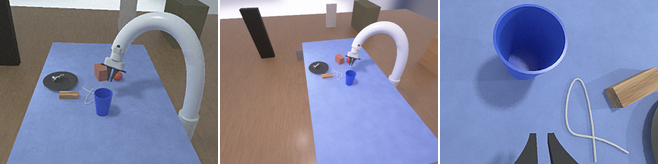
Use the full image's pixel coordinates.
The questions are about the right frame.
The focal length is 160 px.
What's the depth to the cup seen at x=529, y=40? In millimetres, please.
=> 252 mm
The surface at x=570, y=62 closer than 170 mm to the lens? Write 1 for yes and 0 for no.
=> 0
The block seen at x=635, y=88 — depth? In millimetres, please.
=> 290 mm
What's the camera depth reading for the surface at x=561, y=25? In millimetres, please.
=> 184 mm
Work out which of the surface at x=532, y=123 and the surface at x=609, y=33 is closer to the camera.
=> The surface at x=532, y=123
